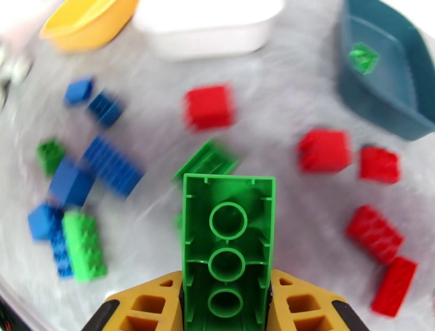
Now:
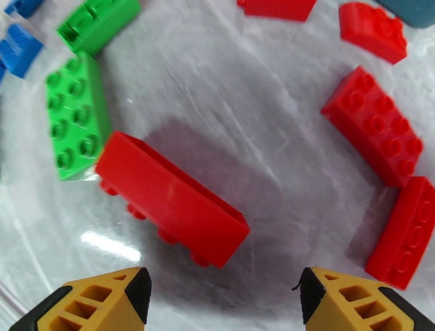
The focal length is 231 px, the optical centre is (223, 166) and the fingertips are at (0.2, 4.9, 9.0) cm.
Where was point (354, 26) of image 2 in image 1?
[367, 169]
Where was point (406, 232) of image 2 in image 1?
[392, 287]
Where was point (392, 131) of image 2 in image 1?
[383, 237]
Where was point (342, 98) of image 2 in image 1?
[356, 226]
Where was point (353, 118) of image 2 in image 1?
[361, 236]
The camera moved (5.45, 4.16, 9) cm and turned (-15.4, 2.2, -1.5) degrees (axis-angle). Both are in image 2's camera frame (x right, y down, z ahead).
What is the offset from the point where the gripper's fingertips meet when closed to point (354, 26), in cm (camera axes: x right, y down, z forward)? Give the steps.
Match in image 1: (367, 169)
Lens distortion: too large to triangulate
Depth ~ 10.2 cm
Right of the camera ~ 8.2 cm
Down from the camera ~ -8.7 cm
Offset = (right, down, depth) - fingertips = (8.2, -8.7, 10.2) - (0.2, 4.9, 9.0) = (8.0, -13.6, 1.2) cm
If I closed now, would that point be between the fingertips? no
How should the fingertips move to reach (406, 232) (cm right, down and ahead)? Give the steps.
Match in image 1: (392, 287)
Lens distortion: too large to triangulate
Depth ~ 8.9 cm
Right of the camera ~ 10.1 cm
Down from the camera ~ 3.6 cm
Offset = (right, down, depth) - fingertips = (10.1, 3.6, 8.9) - (0.2, 4.9, 9.0) = (9.9, -1.3, -0.1) cm
If I closed now, would that point be between the fingertips? no
